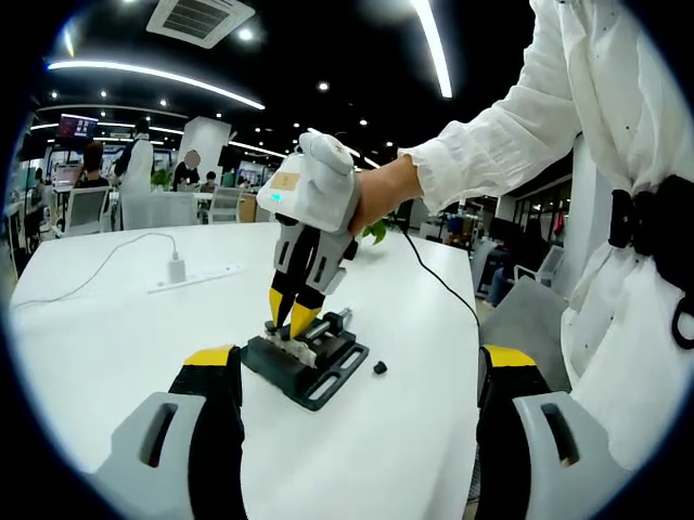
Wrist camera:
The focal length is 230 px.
**Pixel (447, 94) is less than 93 cm from camera, true?
[a] No
[b] Yes**
[a] No

**Which is farther away in this picture, pixel (300, 307) or pixel (198, 98)?
[a] pixel (300, 307)
[b] pixel (198, 98)**
[b] pixel (198, 98)

**Depth estimate for pixel (348, 272), please.
[a] 72.1 cm
[b] 21.8 cm
[c] 39.6 cm
[d] 12.0 cm**
[a] 72.1 cm

**Quick one: depth of pixel (441, 333)?
[a] 42.8 cm
[b] 24.2 cm**
[a] 42.8 cm

**Which of pixel (369, 353) and pixel (440, 260) is the camera farther from?
[a] pixel (440, 260)
[b] pixel (369, 353)**
[a] pixel (440, 260)

**What's the straight distance from pixel (369, 353) over to pixel (440, 260)?
[a] 18.9 cm
[b] 57.7 cm
[c] 100.7 cm
[d] 33.1 cm**
[c] 100.7 cm

